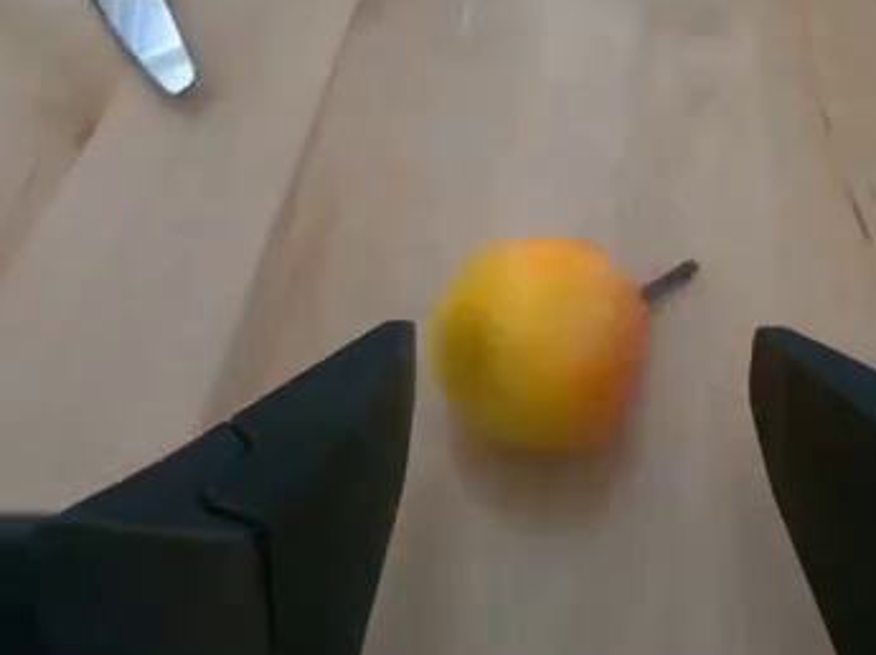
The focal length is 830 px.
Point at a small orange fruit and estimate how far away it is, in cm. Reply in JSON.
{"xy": [542, 341], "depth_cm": 11.5}
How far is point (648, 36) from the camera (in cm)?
18.4
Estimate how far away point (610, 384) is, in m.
0.117
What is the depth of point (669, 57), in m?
0.180
